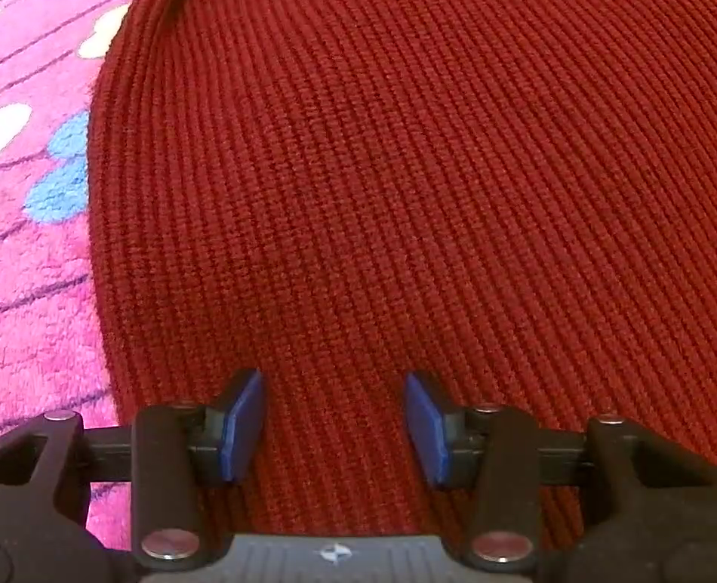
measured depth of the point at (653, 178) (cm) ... 15
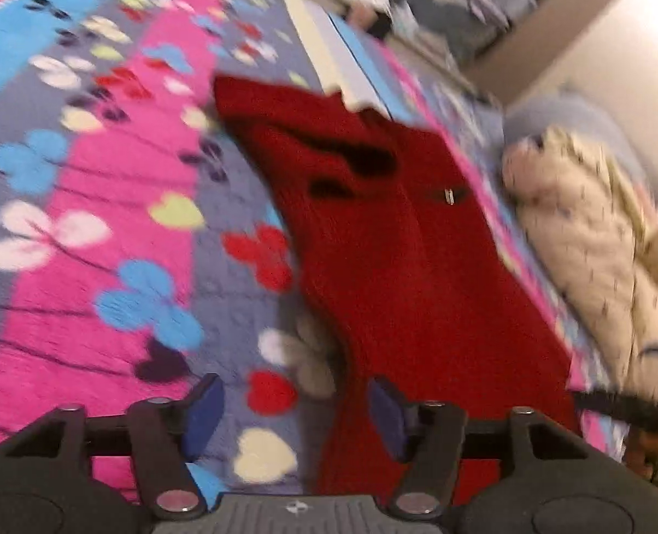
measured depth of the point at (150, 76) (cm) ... 40
